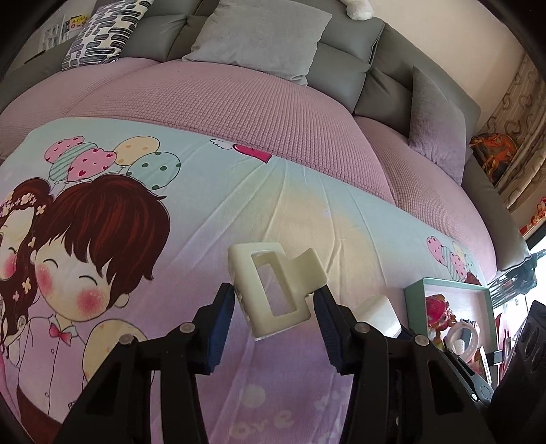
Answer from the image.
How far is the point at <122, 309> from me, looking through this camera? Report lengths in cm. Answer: 11.5 cm.
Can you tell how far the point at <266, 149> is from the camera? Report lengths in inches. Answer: 11.4 in.
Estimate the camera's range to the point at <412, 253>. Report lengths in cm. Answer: 25.0 cm.
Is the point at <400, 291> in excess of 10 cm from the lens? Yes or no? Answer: Yes.
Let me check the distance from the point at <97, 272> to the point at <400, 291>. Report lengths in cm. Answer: 29.8 cm.
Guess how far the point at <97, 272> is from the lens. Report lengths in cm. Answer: 11.8 cm.
